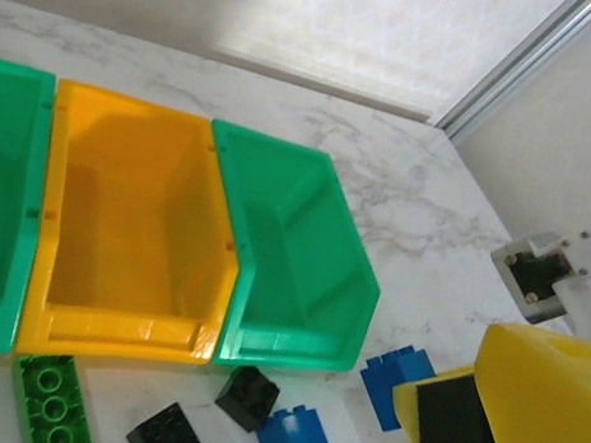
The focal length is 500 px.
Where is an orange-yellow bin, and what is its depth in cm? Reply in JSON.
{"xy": [135, 273], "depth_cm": 36.9}
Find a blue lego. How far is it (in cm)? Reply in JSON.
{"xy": [293, 442], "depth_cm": 31.1}
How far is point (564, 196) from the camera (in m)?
0.700
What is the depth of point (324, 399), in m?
0.382
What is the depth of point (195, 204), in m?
0.368
